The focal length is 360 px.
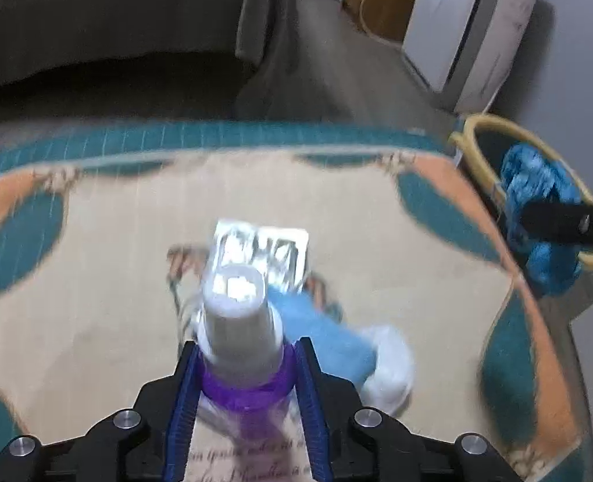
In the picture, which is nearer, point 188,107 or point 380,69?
point 188,107

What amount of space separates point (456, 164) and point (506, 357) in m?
0.23

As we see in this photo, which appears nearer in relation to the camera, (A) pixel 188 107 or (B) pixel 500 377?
(B) pixel 500 377

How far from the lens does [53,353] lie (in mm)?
182

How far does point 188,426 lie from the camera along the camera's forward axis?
3.18 inches

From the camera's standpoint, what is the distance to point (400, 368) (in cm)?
21.1

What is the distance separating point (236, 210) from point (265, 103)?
1.880 feet

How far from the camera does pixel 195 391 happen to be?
9.3 centimetres

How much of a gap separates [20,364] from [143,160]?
202mm

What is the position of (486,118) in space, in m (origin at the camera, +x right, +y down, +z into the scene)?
(0.276, -0.177, 0.442)

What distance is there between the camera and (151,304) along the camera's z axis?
22.2cm

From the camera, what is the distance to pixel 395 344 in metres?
0.23

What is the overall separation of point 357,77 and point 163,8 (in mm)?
661

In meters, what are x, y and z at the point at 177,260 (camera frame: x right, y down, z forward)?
(-0.085, 0.014, 0.248)

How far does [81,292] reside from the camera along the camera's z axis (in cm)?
21.4

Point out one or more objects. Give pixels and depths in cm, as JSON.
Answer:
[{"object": "bed", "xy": [64, 8], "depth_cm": 54.3}, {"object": "rug", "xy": [29, 287], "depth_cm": 20.5}, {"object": "spray bottle", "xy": [241, 339], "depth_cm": 8.7}, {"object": "silver foil wrapper", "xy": [261, 255], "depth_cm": 25.1}, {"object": "pale blue cloth", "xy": [328, 339], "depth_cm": 17.8}, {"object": "white appliance", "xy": [471, 14], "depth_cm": 79.7}]

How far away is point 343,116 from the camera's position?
874 millimetres

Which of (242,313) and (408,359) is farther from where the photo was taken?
(408,359)
